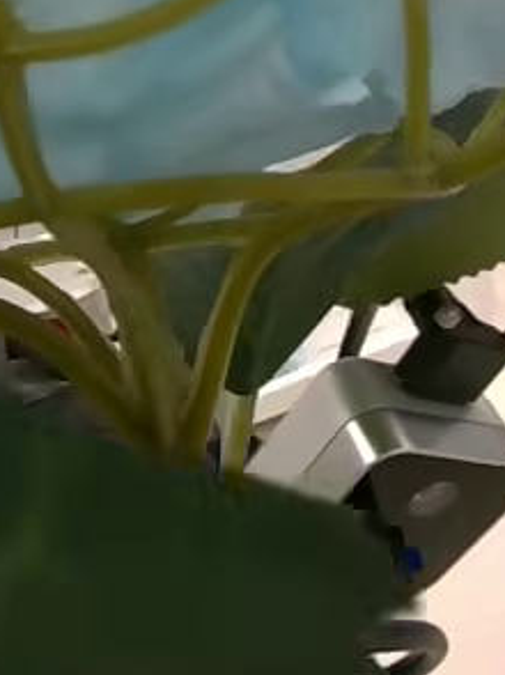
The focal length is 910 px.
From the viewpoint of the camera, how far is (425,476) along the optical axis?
6.83 inches

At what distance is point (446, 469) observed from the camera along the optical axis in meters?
0.174

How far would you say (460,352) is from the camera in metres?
0.175

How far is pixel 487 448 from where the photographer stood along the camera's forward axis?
18.0cm
